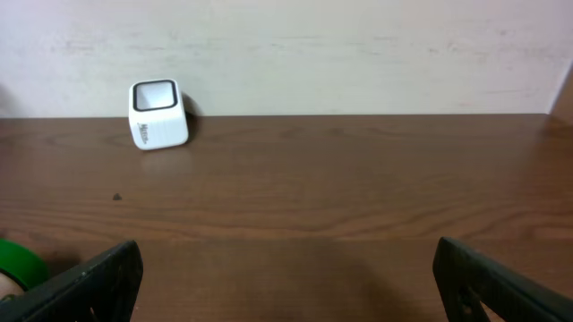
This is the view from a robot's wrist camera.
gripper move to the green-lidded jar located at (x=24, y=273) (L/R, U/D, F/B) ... left 211 millimetres; down 109 millimetres; forward 101 millimetres
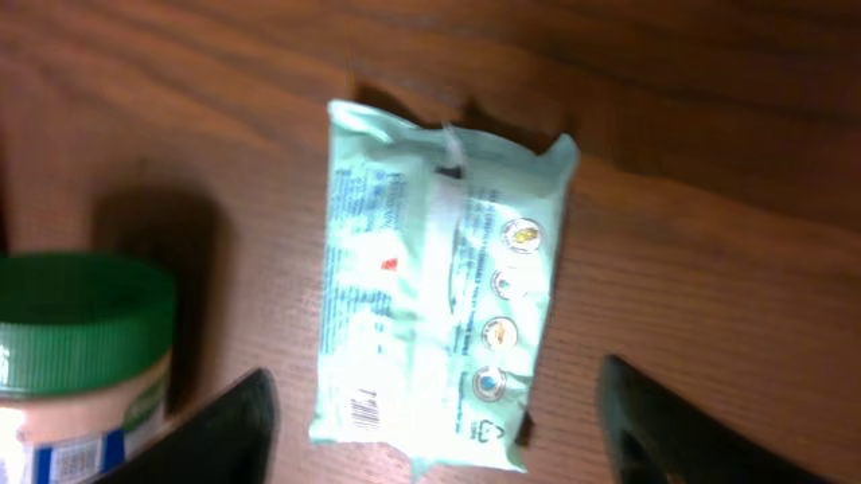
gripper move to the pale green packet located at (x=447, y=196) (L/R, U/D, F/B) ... right 6 millimetres; up 26 millimetres; forward 60 millimetres
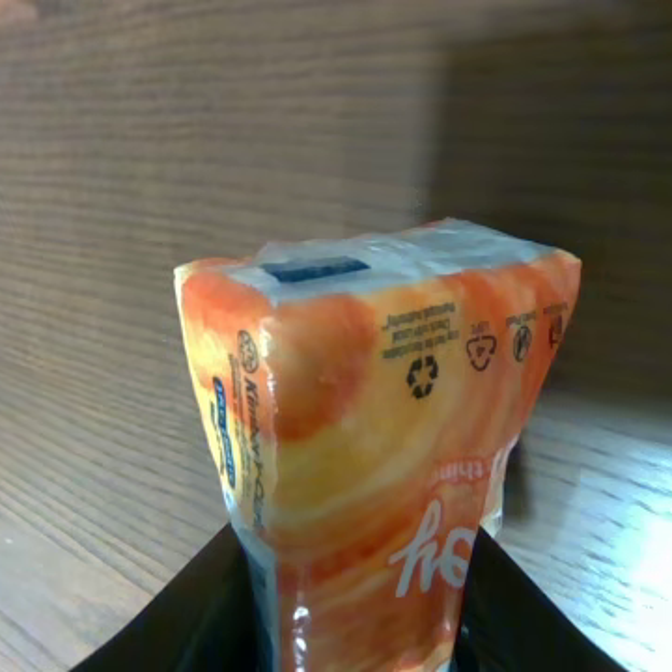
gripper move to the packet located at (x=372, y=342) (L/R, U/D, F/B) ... right 4 millimetres; up 44 millimetres; back 14 millimetres
